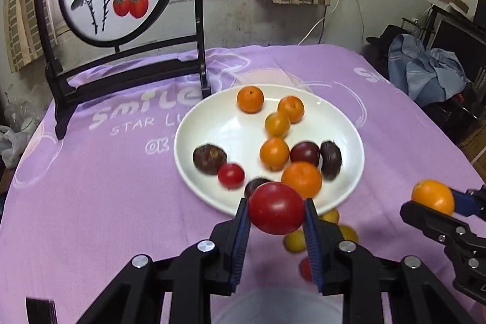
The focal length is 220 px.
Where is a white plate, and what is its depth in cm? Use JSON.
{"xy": [216, 121], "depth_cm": 32.9}
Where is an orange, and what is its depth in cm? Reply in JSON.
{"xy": [303, 176], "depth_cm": 23.2}
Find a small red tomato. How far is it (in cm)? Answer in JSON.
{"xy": [230, 174], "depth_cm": 23.9}
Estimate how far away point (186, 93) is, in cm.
39.0
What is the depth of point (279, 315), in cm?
16.6
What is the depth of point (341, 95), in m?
0.414
